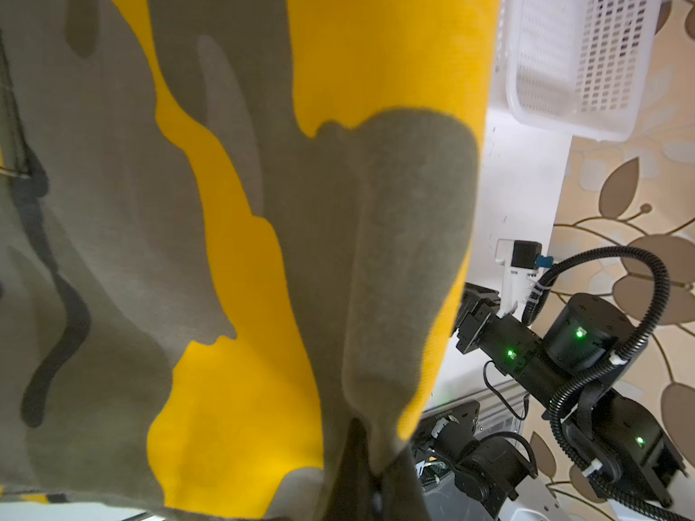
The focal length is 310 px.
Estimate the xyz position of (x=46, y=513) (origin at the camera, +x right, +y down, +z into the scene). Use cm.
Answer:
(-25.4, 20.1, 28.2)

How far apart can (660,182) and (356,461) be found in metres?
0.732

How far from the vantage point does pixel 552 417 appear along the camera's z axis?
0.944 ft

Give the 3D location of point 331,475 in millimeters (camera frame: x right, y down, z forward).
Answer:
(-5, 69, 105)

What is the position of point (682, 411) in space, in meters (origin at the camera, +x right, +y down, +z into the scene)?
(0.584, 0.246, 0.473)

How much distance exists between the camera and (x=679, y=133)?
1.572ft

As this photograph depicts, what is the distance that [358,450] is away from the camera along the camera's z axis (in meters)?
0.077

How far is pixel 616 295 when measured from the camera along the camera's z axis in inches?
22.79

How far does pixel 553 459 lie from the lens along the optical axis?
651mm

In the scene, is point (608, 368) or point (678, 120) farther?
point (678, 120)

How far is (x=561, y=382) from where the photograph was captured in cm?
29.7

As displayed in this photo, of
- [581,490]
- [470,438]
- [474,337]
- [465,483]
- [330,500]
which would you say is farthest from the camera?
[581,490]

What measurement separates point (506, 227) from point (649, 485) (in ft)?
1.192

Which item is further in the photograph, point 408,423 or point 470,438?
point 470,438

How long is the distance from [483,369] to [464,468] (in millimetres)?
169

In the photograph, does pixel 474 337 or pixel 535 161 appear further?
pixel 535 161

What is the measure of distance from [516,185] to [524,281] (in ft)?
0.736

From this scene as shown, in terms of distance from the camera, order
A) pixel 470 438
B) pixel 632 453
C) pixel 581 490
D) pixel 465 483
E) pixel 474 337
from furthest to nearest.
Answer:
pixel 581 490 > pixel 470 438 > pixel 465 483 > pixel 474 337 > pixel 632 453

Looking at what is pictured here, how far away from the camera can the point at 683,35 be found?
1.552 feet

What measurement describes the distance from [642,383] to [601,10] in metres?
0.632

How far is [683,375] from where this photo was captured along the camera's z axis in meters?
0.471

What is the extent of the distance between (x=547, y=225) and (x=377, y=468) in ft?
2.154

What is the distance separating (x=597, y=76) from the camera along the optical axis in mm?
506
